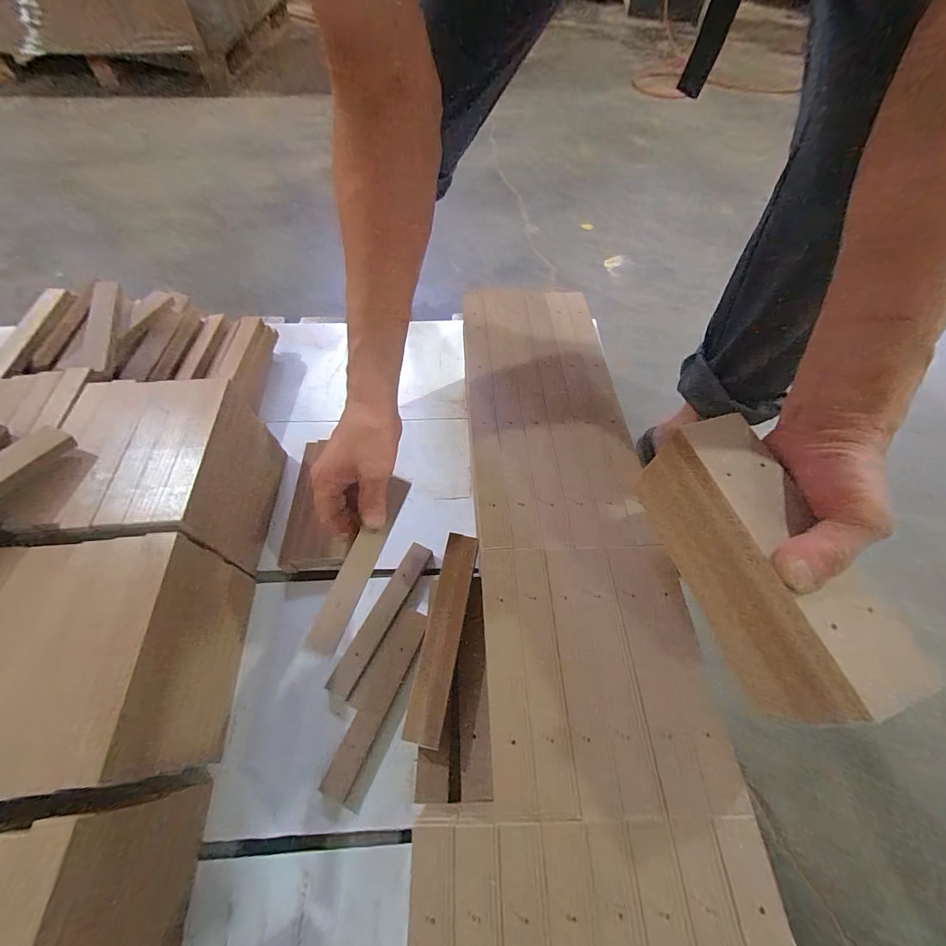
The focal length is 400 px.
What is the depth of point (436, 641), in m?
0.35
